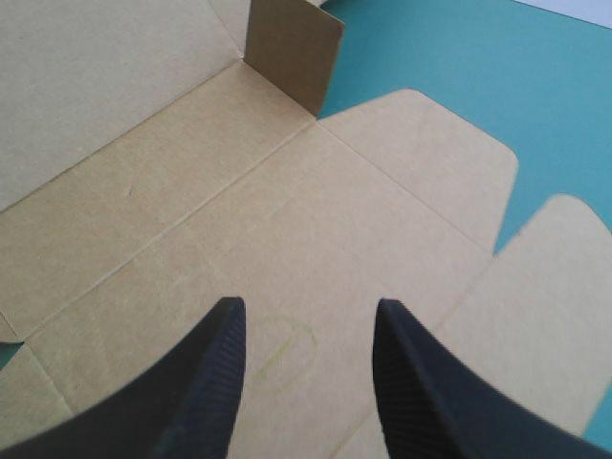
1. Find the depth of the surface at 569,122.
~43.3 cm.
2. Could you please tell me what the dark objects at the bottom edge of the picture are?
They appear to be the two black fingers of the gripper.
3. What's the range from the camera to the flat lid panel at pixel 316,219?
~36.9 cm.
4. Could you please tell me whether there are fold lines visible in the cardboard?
Yes, several fold lines run across the cardboard.
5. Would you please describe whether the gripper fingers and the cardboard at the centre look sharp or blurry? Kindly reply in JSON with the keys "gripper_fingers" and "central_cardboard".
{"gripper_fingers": "blurry", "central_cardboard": "fairly sharp"}
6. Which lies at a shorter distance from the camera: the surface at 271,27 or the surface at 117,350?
The surface at 117,350.
